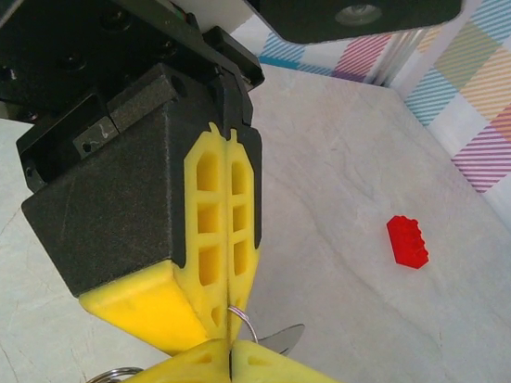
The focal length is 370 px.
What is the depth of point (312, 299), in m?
0.365
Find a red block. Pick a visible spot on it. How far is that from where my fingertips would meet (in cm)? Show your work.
Where the fingertips would meet: pixel (230, 361), depth ≈ 9.3 cm
Red block: pixel (411, 254), depth ≈ 43.0 cm
Forward = object depth - fingertip depth = 43.0 - 9.3 = 33.7 cm
Right of the fingertips ≈ 22.0 cm
Down from the fingertips ≈ 0.1 cm
Total distance = √(forward² + right² + down²) = √(33.7² + 22.0² + 0.1²) = 40.2 cm
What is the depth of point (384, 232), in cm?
46.5
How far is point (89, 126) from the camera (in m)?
0.098
